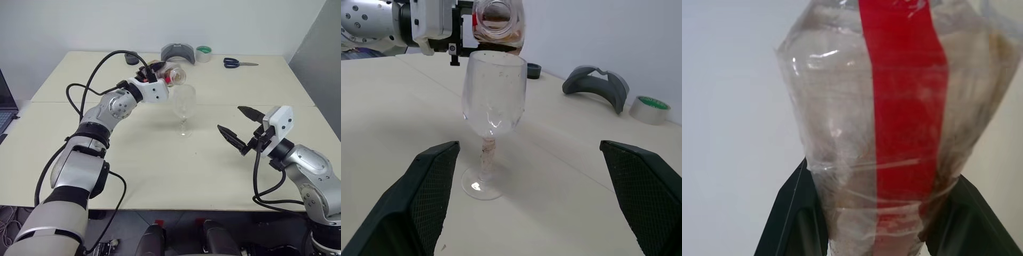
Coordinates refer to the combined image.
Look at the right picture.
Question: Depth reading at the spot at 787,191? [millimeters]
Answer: The depth is 67 millimeters.

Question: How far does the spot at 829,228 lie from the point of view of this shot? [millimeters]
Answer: Estimated at 70 millimeters.

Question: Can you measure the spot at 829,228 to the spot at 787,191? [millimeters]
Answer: I get 19 millimeters.

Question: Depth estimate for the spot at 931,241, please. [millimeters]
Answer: The camera is 73 millimeters from the spot at 931,241.

